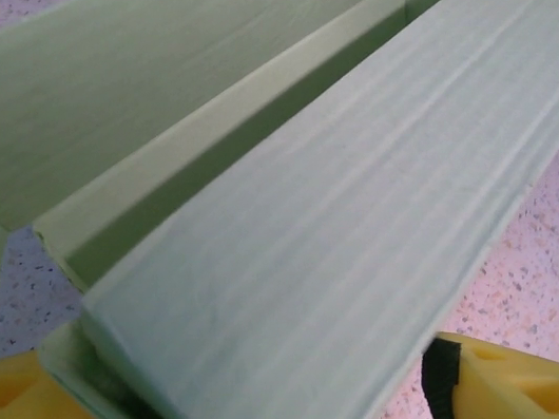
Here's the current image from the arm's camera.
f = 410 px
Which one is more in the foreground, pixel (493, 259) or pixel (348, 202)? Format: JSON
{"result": "pixel (348, 202)"}

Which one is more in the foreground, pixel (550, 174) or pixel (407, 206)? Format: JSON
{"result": "pixel (407, 206)"}

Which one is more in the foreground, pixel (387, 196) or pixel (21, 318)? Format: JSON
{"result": "pixel (387, 196)"}

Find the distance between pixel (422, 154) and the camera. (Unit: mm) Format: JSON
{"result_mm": 78}

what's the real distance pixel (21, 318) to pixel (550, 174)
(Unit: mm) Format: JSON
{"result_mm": 259}

